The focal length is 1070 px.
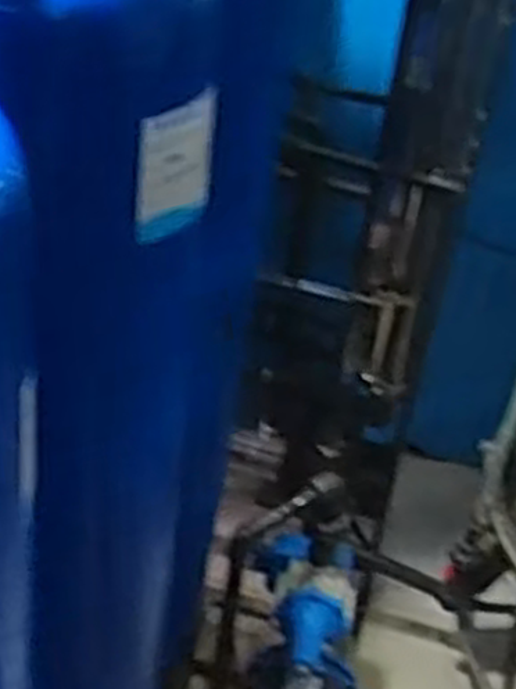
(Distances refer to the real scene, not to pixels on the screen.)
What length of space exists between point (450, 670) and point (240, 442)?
56.7 cm

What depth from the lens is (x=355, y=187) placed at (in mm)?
1712

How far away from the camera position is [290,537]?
64.53 inches

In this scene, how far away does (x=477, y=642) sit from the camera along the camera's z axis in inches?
72.70

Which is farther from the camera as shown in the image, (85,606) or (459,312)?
(459,312)

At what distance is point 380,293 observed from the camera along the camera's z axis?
1.76 meters

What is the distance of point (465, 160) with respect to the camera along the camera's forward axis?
1595 millimetres

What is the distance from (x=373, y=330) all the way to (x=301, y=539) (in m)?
0.37

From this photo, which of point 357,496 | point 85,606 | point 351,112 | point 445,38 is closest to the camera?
point 85,606

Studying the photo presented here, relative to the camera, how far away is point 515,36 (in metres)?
1.51

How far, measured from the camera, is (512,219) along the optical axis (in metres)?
1.62

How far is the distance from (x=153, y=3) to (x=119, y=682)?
0.75 meters

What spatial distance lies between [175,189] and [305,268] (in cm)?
108.2

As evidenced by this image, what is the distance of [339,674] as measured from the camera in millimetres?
1655

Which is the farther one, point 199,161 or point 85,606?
point 85,606

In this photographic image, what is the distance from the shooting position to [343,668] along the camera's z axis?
5.480 feet

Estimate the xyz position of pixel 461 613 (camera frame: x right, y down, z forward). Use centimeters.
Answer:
(34.6, 45.9, 186.2)

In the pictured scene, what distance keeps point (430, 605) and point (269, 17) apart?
46.27 inches

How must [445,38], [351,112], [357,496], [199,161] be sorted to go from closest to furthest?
1. [199,161]
2. [445,38]
3. [351,112]
4. [357,496]

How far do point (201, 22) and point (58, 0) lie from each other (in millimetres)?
135

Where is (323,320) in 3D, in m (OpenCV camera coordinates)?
(0.106, -0.039, 1.748)

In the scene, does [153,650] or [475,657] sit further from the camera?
[475,657]

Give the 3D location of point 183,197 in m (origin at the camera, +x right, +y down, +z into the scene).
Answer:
(-0.057, -0.114, 0.824)
